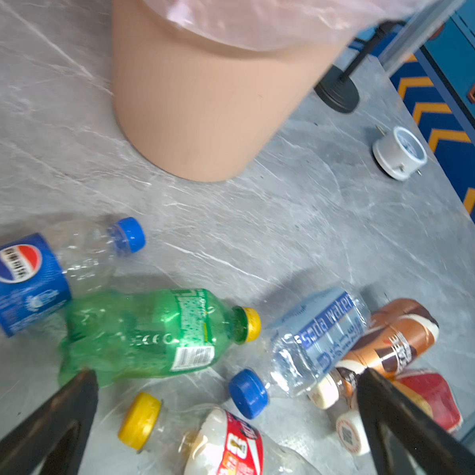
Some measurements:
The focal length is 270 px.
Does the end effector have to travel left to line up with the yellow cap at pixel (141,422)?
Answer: yes
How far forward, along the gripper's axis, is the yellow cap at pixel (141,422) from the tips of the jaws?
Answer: 45 mm
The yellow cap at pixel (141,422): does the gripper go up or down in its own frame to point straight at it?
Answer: down
